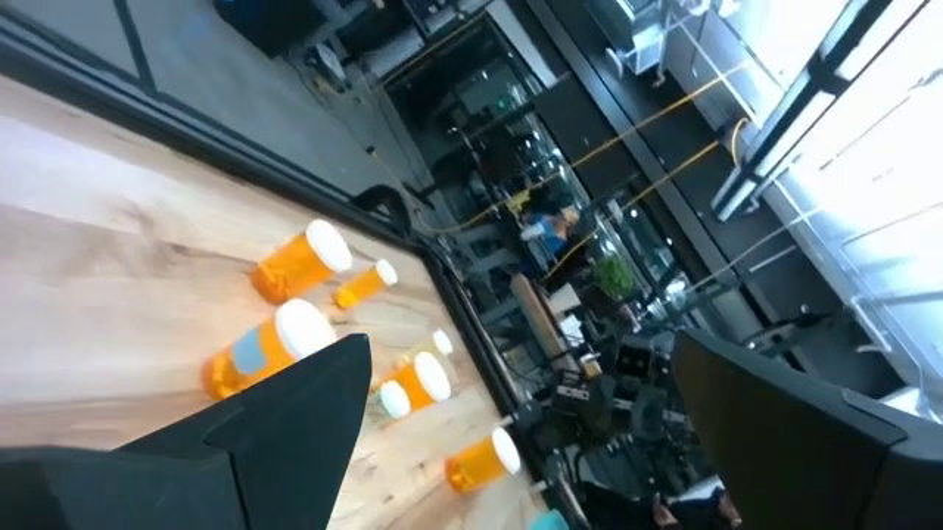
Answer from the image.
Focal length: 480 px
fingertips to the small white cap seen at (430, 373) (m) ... 0.306
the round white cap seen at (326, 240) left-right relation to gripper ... left
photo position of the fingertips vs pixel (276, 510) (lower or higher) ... higher
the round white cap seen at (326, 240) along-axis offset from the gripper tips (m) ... 0.249
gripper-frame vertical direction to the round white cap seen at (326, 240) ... down
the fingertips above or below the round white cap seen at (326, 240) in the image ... below
